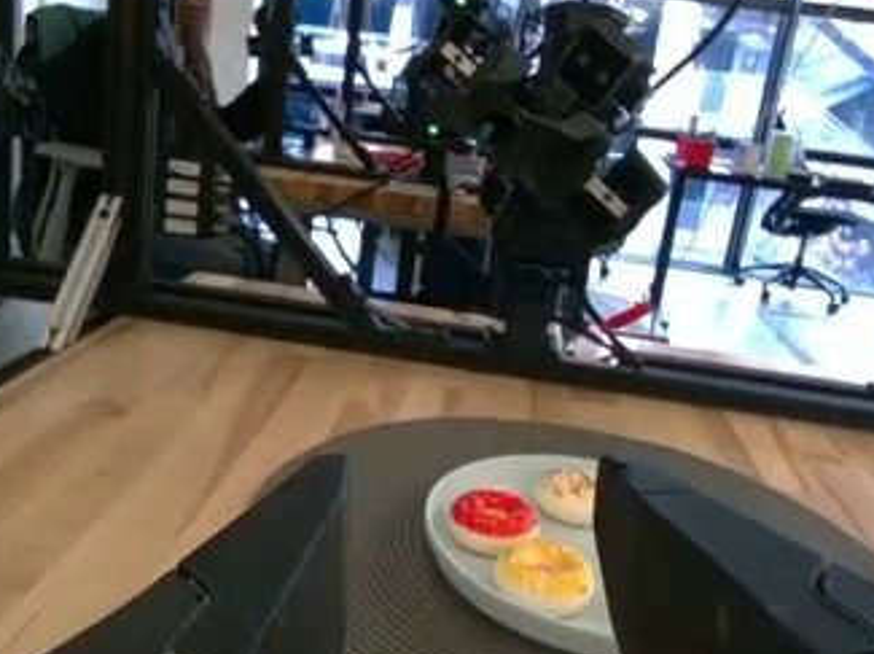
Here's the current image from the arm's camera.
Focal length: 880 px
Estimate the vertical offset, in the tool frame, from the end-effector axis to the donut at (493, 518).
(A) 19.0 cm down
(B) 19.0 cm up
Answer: A
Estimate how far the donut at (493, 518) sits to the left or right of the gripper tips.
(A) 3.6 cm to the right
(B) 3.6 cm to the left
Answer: A
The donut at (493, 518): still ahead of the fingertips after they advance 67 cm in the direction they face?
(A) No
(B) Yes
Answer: A
